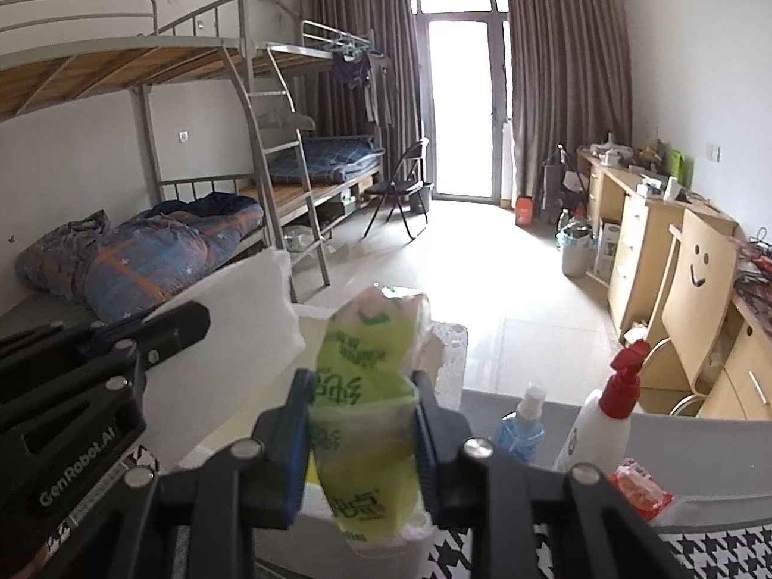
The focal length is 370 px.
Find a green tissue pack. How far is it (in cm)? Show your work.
Location: (365, 405)
Edge pixels: (309, 412), (414, 418)
Apparent size = √((414 − 309)² + (418 − 412)²) = 105 px
Physical size ≈ 2.9 cm
Depth = focal length × physical size ÷ apparent size = 370 × 2.9 ÷ 105 = 10.2 cm
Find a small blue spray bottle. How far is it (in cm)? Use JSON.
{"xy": [522, 426], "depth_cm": 25.9}
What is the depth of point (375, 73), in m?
2.977
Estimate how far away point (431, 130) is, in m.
3.424
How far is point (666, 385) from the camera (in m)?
1.129
